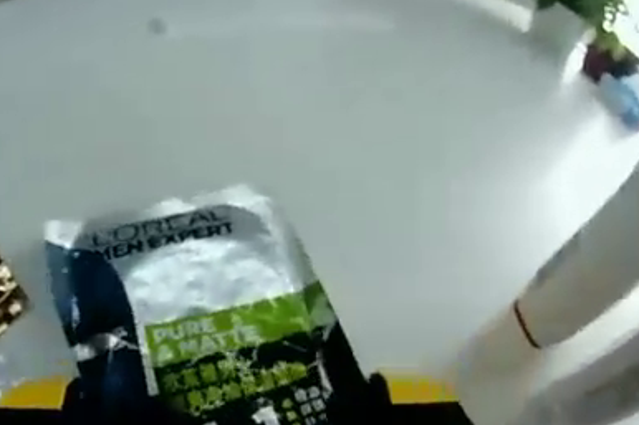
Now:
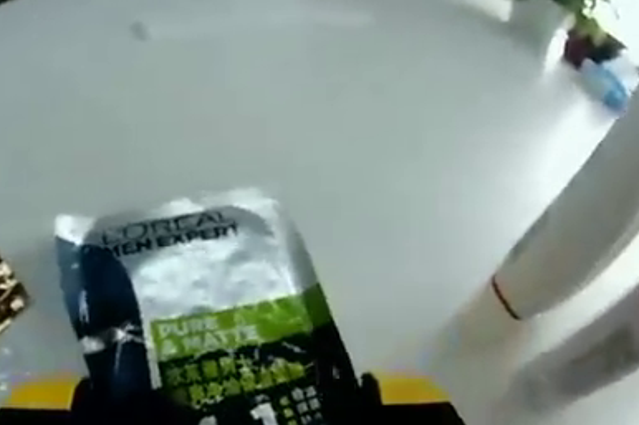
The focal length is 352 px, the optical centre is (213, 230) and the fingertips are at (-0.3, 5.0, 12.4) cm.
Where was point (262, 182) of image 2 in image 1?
[270, 186]
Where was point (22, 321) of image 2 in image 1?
[19, 326]
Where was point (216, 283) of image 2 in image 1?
[211, 283]
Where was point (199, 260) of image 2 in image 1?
[193, 260]
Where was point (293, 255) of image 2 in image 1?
[291, 253]
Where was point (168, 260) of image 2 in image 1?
[160, 261]
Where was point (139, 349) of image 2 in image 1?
[134, 356]
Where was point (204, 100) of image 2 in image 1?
[216, 99]
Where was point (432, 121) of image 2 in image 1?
[450, 132]
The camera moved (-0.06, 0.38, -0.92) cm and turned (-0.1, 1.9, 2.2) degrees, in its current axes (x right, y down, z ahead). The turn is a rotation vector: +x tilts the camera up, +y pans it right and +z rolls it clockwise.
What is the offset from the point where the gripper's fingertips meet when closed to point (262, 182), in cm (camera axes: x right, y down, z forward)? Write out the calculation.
Match in image 1: (270, 186)
Lens distortion: small
With the camera's turn undone = (270, 186) rotated by (0.1, -1.9, -2.2) degrees = (256, 184)
Disparity in x = 256 - 262 = -6 px, too small to triangulate
Estimated depth ~ 18.8 cm
Right of the camera = (x - centre x) * depth / focal length = (262 - 213) * 18.8 / 352 = 2.6 cm
Down from the camera = (y - centre y) * depth / focal length = (182 - 230) * 18.8 / 352 = -2.6 cm
Offset = (right, down, depth) - fingertips = (2.6, -2.6, 18.8) - (-0.3, 5.0, 12.4) = (2.9, -7.6, 6.4) cm
Between the fingers? no
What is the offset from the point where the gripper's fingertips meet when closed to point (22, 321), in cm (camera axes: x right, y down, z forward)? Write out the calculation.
Match in image 1: (19, 326)
Lens distortion: large, but it has little effect on this depth
With the camera's turn undone = (19, 326) rotated by (0.1, -1.9, -2.2) degrees = (8, 335)
Disparity in x = 8 - 22 = -14 px
Pixels from centre = 8 - 213 = -205 px
Depth = (focal length * move right - pixels from centre * move ahead) / disparity = (352 * (-0.06) - (-205) * (-0.92)) / (-14) = (-21.12 - 188.6) / (-14) = -209.72 / (-14) = 15.0 cm
Right of the camera ~ -9.4 cm
Down from the camera ~ 4.5 cm
Offset = (right, down, depth) - fingertips = (-9.4, 4.5, 15.0) - (-0.3, 5.0, 12.4) = (-9.1, -0.5, 2.6) cm
Between the fingers? no
